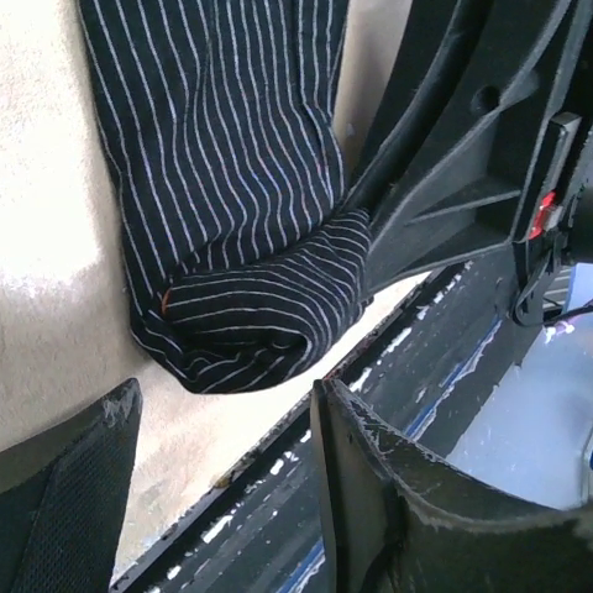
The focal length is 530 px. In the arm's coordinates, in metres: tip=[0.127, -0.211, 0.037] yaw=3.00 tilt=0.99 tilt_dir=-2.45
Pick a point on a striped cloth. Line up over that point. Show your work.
Striped cloth: pixel (211, 68)
Spot straight below the gripper: (227, 388)
Offset right in the image ≈ 0.012 m (as if seen from straight overhead; perspective puts the point's pixel left of the landing spot)
Offset up in the image ≈ 0.092 m
Image right, in the arm's axes = (cos(yaw), sin(yaw)) = (cos(3.00), sin(3.00)) = (-0.990, 0.141)
Image up, in the arm's axes = (-sin(yaw), cos(yaw)) = (-0.141, -0.990)
Move = offset right × image right + offset up × image up = 0.012 × (-0.990, 0.141) + 0.092 × (-0.141, -0.990) = (-0.025, -0.089) m
Target = tip + move = (0.127, -0.211) + (-0.025, -0.089) = (0.102, -0.300) m
Length of the move = √((-0.025)² + (-0.089)²) = 0.092 m
Lined up already (within 0.02 m)? 0.092 ≥ 0.02, so no
